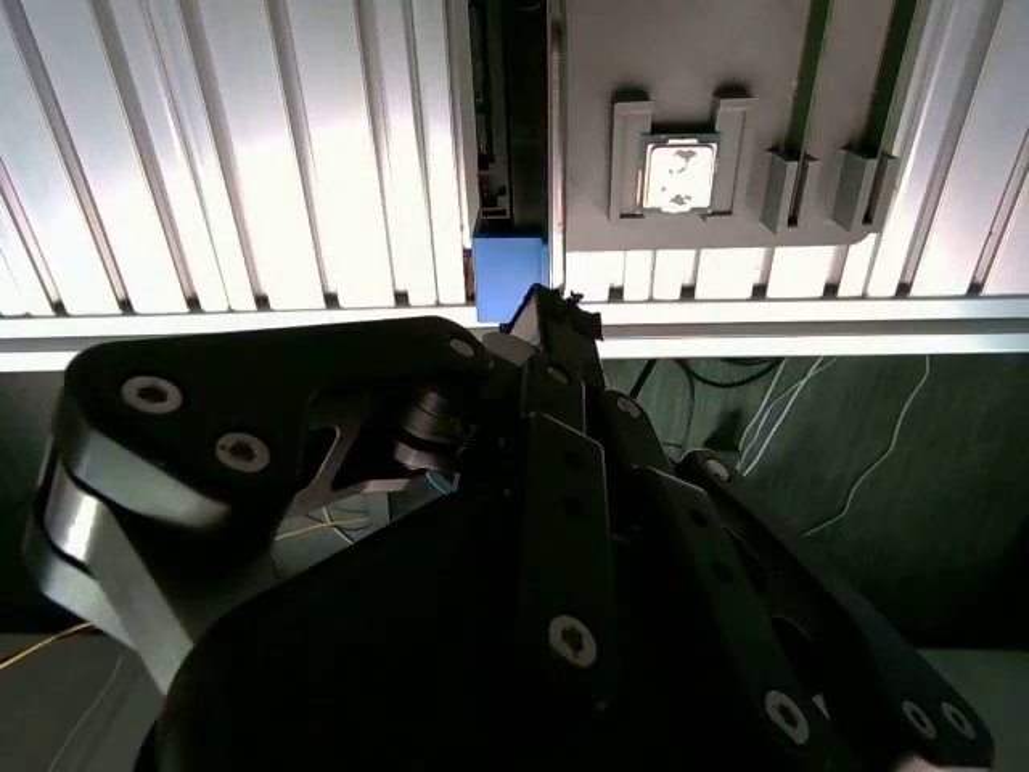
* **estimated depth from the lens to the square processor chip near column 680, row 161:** 29.6 centimetres
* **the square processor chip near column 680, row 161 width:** 3.4 centimetres
